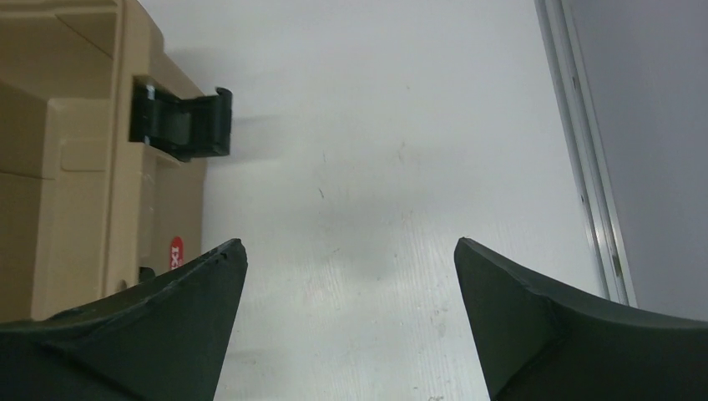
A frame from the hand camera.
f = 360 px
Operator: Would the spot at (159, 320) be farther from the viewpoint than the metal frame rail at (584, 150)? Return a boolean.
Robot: False
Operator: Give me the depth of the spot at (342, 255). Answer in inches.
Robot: 16.1 in.
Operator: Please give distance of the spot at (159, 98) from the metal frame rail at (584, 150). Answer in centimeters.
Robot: 44.0 cm.
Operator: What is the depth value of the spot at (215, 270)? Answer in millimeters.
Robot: 117 mm.
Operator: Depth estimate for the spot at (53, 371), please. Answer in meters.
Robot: 0.056 m.
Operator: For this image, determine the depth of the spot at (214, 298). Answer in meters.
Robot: 0.116 m.
